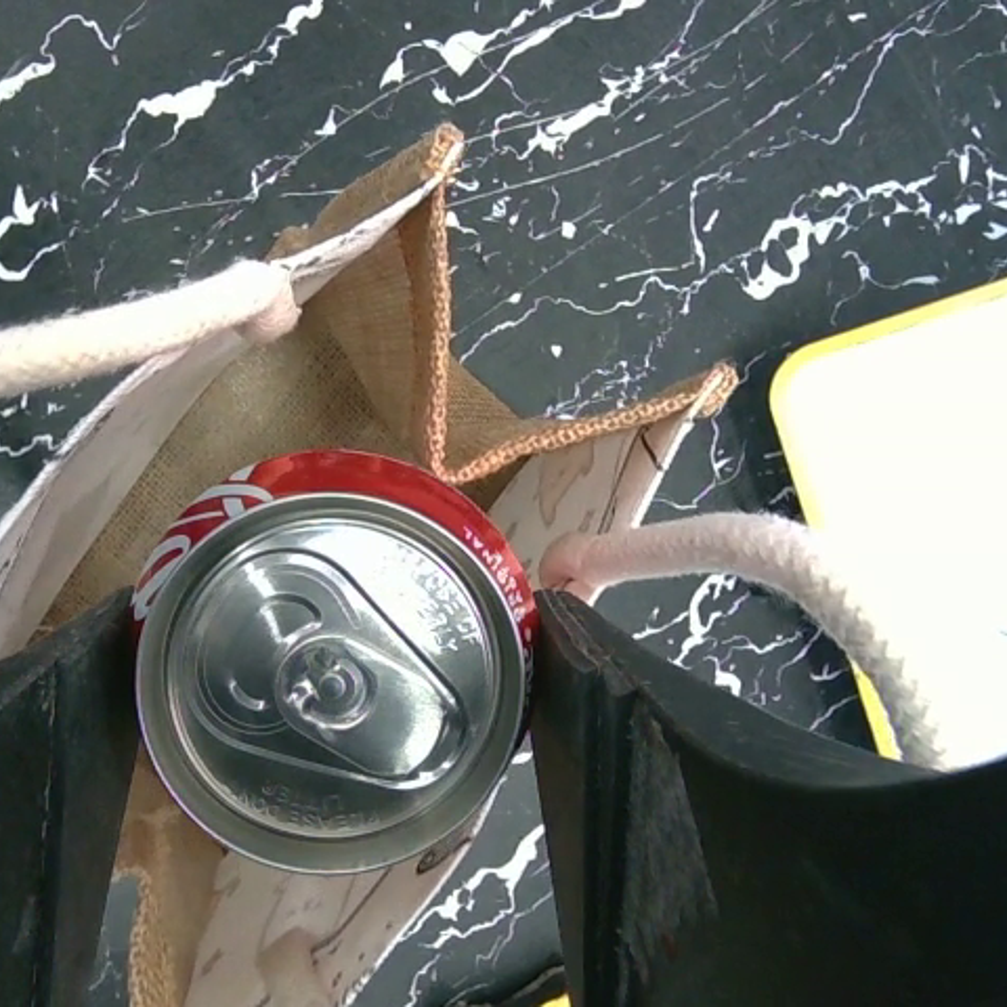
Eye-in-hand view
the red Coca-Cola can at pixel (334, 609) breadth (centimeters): 5
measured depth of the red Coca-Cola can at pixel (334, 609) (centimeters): 11
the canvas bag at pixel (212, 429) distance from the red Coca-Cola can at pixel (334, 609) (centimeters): 21
